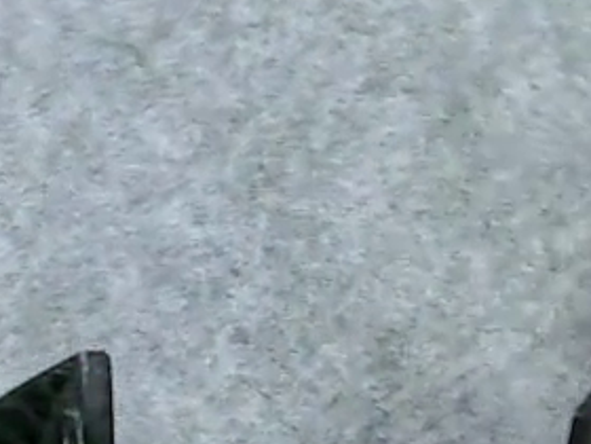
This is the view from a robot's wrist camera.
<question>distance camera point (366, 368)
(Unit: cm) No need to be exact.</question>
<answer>23 cm</answer>
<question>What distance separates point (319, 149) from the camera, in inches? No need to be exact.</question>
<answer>9 in</answer>
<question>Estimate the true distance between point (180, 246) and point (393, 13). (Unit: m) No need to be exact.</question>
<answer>0.07 m</answer>
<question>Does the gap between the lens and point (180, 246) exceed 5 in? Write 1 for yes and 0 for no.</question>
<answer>1</answer>
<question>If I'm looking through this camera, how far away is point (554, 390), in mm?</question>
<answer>236 mm</answer>
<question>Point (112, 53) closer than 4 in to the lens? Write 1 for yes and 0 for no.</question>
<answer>0</answer>
